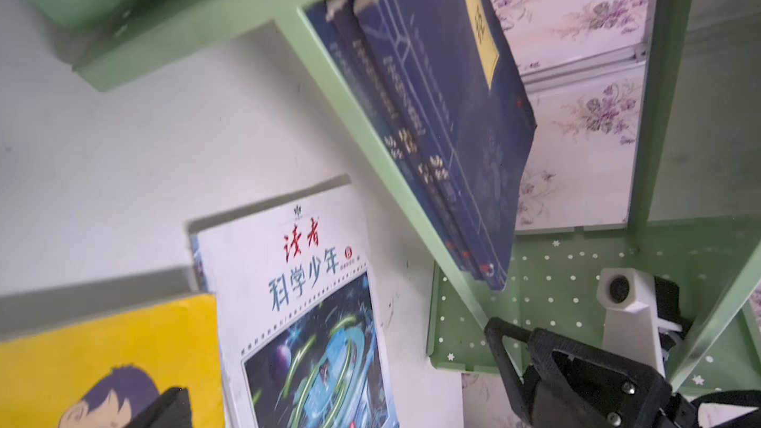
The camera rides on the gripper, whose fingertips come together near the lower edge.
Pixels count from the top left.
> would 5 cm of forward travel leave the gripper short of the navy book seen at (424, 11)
yes
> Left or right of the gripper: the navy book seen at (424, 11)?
right
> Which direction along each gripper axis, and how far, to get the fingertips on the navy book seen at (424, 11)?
right: 2.8 cm / up: 8.8 cm / forward: 11.5 cm
